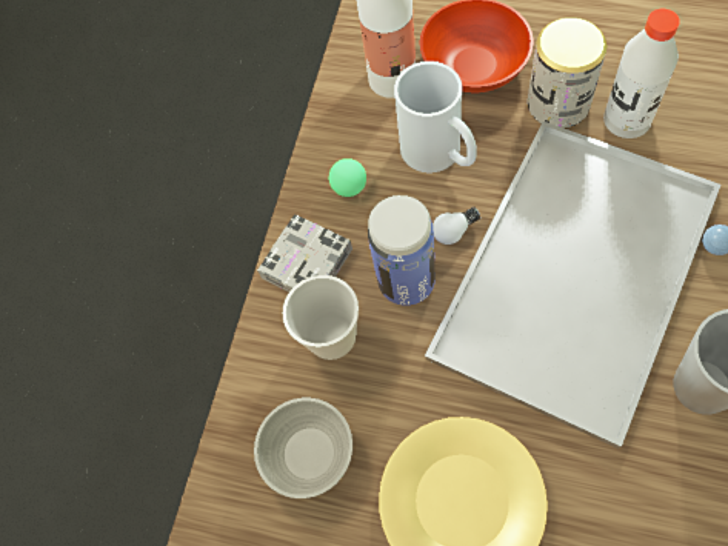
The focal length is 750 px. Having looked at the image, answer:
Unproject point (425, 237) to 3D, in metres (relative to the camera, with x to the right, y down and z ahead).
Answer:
(0.056, -0.032, 0.683)

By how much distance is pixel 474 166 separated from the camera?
2.835 feet

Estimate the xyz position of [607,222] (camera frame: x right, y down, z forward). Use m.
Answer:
(0.267, -0.056, 0.816)

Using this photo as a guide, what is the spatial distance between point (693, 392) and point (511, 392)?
0.167 meters

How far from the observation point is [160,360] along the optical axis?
68.91 inches

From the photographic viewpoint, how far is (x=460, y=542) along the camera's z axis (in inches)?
27.50

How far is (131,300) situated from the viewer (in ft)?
5.973

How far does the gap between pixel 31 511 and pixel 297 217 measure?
1.179m

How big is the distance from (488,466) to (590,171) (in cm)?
35.3

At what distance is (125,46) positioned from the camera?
215.1cm

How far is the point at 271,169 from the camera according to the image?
6.339 ft

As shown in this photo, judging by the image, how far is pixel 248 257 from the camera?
1.836 metres

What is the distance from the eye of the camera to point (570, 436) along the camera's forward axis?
28.77 inches

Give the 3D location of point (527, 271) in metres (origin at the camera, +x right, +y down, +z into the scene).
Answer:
(0.176, -0.002, 0.802)

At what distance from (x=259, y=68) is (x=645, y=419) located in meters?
1.620

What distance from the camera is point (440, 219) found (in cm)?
80.5
